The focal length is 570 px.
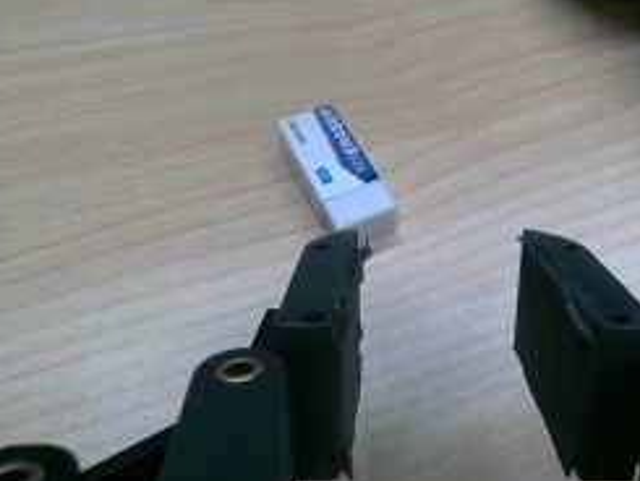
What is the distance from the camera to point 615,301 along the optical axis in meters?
0.072

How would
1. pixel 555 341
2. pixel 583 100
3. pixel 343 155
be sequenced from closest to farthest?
1. pixel 555 341
2. pixel 343 155
3. pixel 583 100

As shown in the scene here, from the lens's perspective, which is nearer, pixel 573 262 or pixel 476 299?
pixel 573 262

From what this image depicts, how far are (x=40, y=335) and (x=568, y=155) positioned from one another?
0.150 m

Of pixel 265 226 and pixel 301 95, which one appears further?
pixel 301 95

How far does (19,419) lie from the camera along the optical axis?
13.3 centimetres

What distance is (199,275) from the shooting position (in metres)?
0.150

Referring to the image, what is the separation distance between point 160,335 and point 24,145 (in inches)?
3.31

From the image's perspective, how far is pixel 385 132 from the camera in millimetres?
175

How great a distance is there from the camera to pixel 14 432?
131mm

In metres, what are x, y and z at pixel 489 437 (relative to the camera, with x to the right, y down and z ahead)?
(0.037, 0.043, 0.119)

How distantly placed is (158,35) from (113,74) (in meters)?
0.024

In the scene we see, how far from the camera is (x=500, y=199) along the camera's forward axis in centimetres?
15.6

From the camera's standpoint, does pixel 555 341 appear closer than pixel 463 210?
Yes

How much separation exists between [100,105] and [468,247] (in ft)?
0.414

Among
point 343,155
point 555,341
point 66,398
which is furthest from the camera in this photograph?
point 343,155

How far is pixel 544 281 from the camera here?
0.275 ft

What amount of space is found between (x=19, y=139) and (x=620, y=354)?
0.180 metres

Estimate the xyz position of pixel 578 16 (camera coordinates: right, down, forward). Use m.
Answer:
(0.096, -0.083, 0.201)

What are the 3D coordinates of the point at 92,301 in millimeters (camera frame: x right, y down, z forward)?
(-56, 15, 148)

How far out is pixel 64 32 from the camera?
0.216 metres

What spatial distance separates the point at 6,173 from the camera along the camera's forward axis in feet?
0.579

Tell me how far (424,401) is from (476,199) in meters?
0.061
